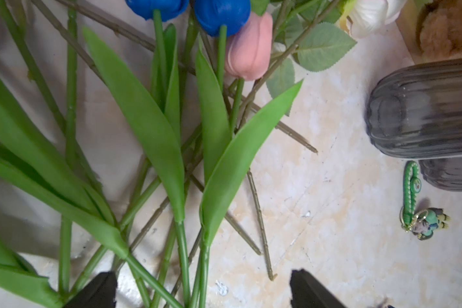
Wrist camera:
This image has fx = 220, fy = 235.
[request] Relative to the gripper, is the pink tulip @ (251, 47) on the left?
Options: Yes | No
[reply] No
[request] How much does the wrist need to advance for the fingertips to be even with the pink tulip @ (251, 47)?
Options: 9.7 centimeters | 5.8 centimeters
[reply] 9.7 centimeters
